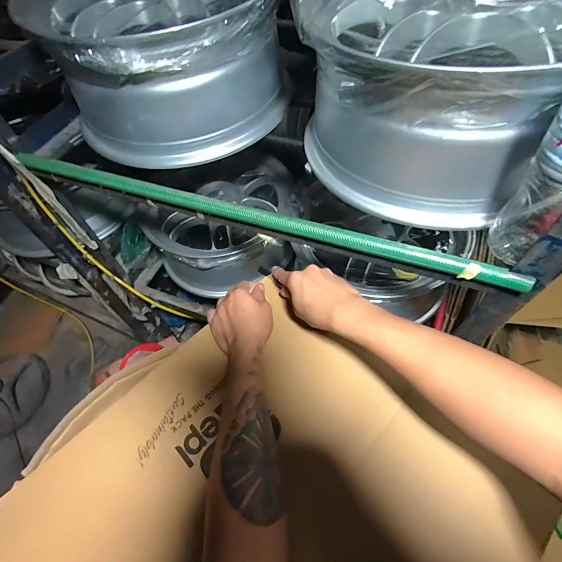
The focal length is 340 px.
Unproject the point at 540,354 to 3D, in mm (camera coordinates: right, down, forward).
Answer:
(1274, 362, 1681)

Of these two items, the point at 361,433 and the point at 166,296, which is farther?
the point at 166,296

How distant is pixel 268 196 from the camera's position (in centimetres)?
108.0

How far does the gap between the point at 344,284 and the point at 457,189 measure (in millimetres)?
209

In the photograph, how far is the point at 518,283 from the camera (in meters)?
0.426

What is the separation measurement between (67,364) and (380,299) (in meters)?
1.729

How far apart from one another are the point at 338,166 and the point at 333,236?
0.123m

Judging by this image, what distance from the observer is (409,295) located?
0.803 meters

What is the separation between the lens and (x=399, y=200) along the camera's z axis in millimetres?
518

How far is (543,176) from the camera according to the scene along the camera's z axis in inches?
13.66

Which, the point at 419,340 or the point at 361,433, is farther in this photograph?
the point at 361,433

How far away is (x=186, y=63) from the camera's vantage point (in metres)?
0.523

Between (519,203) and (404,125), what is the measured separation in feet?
0.525

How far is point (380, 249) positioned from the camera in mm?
482

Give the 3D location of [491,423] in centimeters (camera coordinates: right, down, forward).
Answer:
(18.4, 12.4, 29.8)

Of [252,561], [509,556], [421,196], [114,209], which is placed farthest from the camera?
[114,209]

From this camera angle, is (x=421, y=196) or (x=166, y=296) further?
(x=166, y=296)

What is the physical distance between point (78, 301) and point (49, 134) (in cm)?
123.2

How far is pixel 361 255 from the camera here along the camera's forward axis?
0.510m

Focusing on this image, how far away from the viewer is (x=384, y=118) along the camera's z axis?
0.425m

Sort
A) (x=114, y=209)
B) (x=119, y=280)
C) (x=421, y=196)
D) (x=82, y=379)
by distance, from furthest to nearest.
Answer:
(x=82, y=379), (x=114, y=209), (x=119, y=280), (x=421, y=196)

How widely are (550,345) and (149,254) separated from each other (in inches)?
74.77

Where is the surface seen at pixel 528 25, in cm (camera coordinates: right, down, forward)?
(27.5, -28.5, 38.4)
